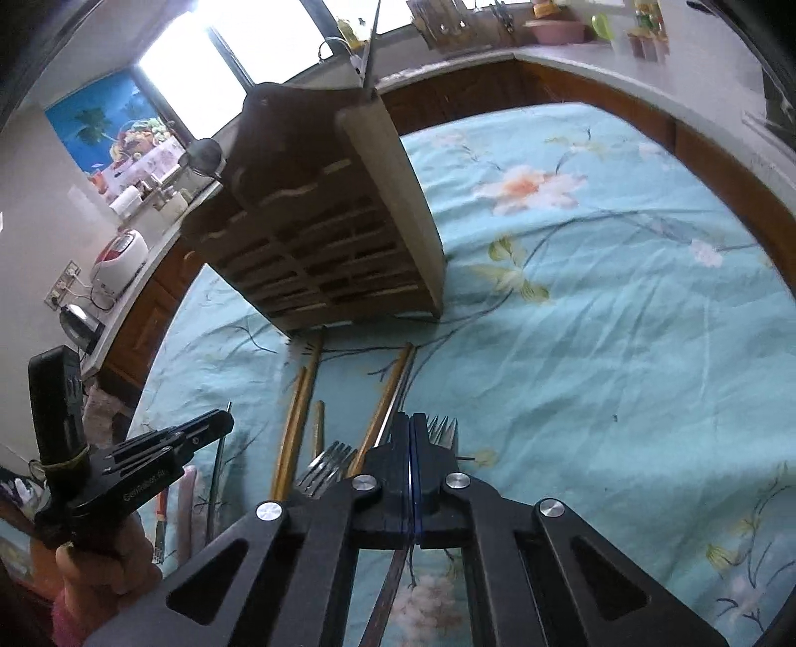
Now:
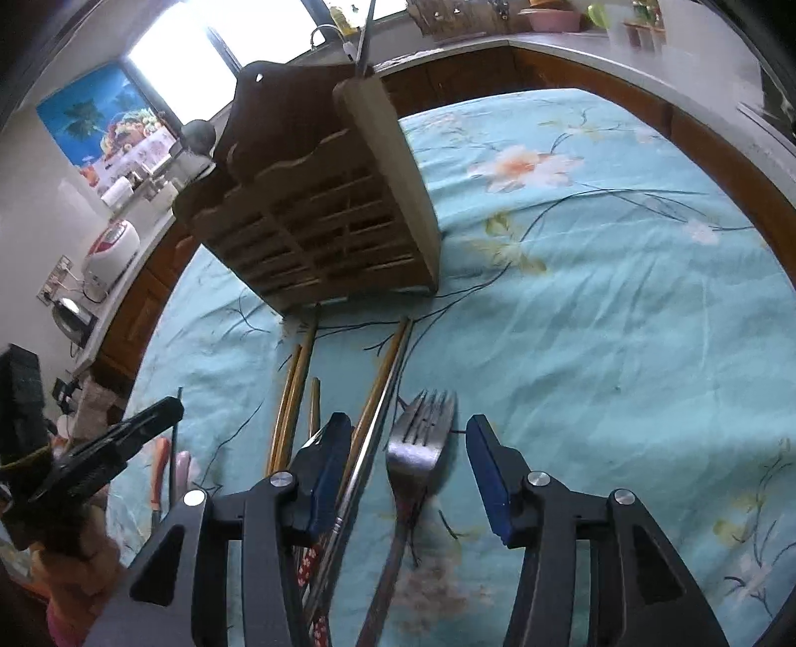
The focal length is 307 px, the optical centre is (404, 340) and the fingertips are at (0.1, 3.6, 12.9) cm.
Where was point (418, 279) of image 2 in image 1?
[421, 305]
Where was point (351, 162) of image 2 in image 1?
[354, 192]
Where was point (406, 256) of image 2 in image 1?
[409, 282]
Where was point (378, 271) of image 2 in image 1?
[381, 297]
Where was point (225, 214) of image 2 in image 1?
[231, 239]
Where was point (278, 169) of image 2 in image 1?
[282, 197]
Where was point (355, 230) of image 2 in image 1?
[359, 257]
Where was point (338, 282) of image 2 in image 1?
[342, 306]
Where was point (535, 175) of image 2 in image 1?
[539, 197]
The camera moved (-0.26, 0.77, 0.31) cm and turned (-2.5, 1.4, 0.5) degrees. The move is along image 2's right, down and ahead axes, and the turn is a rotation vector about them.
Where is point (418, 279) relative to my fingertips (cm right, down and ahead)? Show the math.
Same point in image 1: (421, 305)
Lens distortion: too large to triangulate
Depth by eye ≈ 19.1 cm
Right of the camera = (x − centre x) × depth / focal length = (418 − 404) × 19.1 / 307 = 0.9 cm
Down from the camera = (y − centre y) × depth / focal length = (279 − 340) × 19.1 / 307 = -3.8 cm
From the fingertips = (right, down, depth) − fingertips = (0.9, -3.8, 19.1) − (0.1, 3.6, 12.9) = (0.8, -7.4, 6.2) cm
Would the fingertips close on that exact spot? no
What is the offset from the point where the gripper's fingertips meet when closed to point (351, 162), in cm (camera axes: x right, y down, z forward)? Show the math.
Same point in image 1: (354, 192)
Lens distortion: too large to triangulate
Depth by eye ≈ 12.4 cm
Right of the camera ≈ -2.4 cm
Down from the camera ≈ -8.3 cm
From the fingertips = (right, down, depth) − fingertips = (-2.4, -8.3, 12.4) − (0.1, 3.6, 12.9) = (-2.5, -11.9, -0.5) cm
Would the fingertips close on that exact spot? no
